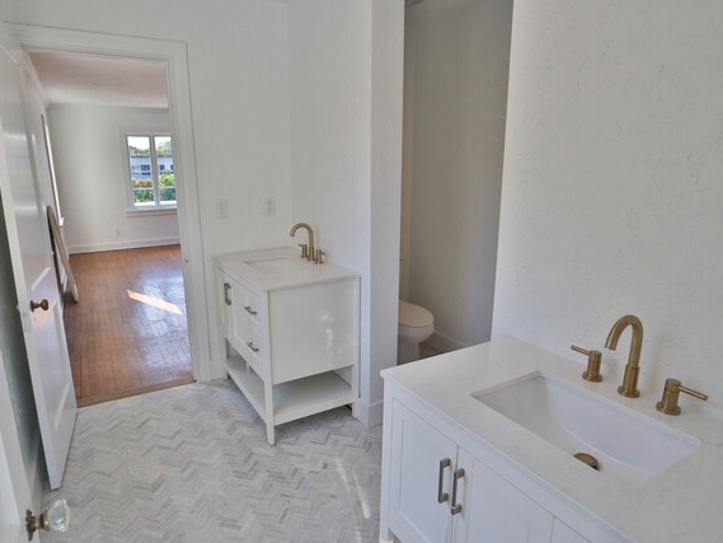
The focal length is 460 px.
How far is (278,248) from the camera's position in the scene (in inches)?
123

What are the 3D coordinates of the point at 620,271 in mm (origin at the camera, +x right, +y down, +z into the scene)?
(729, 0, 1317)

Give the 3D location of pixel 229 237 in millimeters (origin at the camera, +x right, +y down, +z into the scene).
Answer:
(-852, -221, 2963)

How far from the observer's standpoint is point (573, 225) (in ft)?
4.69

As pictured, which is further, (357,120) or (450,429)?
(357,120)

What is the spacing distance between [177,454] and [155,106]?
6.72 metres

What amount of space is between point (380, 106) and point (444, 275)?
154 cm

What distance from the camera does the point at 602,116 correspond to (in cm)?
131

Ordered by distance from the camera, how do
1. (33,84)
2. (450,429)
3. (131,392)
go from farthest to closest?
(33,84), (131,392), (450,429)

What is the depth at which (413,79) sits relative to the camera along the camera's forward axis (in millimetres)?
3394

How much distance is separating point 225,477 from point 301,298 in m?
0.90

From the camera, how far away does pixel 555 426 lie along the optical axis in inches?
55.1

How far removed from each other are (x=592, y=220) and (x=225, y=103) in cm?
225

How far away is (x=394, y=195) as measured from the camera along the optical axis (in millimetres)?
2360

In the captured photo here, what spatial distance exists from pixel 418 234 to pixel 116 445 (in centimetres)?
240

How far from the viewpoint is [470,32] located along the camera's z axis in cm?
294

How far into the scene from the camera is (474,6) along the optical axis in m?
2.87

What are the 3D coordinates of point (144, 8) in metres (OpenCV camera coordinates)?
(-1.19, -1.44, 2.50)

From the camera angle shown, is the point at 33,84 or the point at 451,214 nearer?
the point at 451,214

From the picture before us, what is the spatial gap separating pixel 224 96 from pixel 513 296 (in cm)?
212

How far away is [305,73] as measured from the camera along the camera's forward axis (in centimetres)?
272

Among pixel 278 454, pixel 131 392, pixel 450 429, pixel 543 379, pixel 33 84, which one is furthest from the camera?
pixel 33 84

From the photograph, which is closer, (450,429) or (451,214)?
(450,429)
